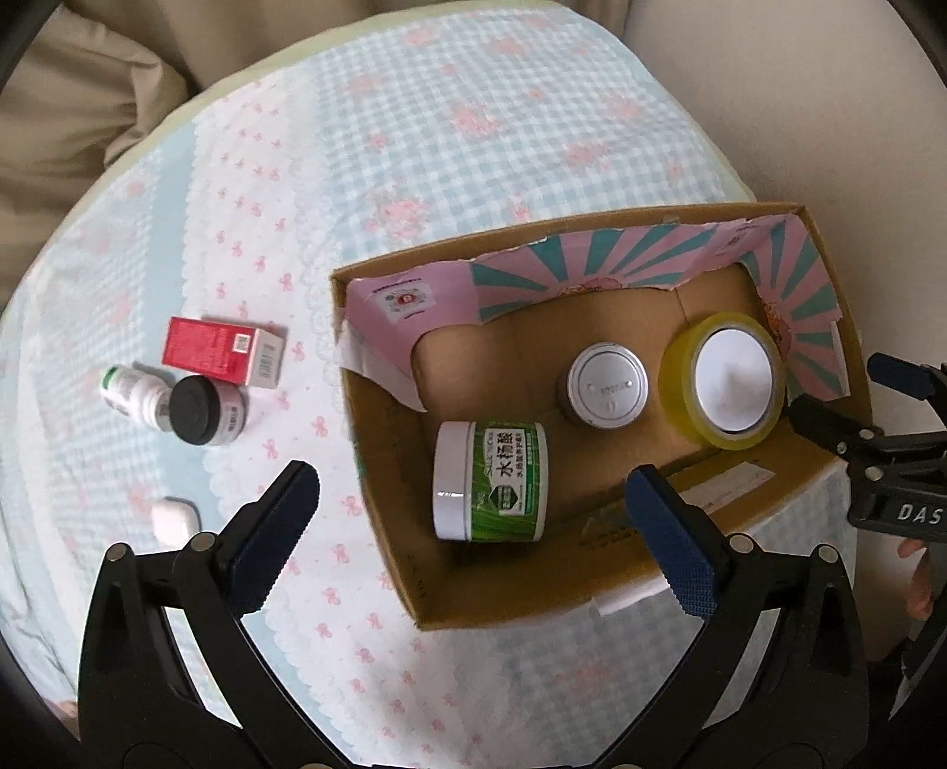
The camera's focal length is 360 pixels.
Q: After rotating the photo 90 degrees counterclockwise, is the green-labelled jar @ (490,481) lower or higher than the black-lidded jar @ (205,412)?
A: higher
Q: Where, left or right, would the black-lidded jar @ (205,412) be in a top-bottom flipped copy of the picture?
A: left
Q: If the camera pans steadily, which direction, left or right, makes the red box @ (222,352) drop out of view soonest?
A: right
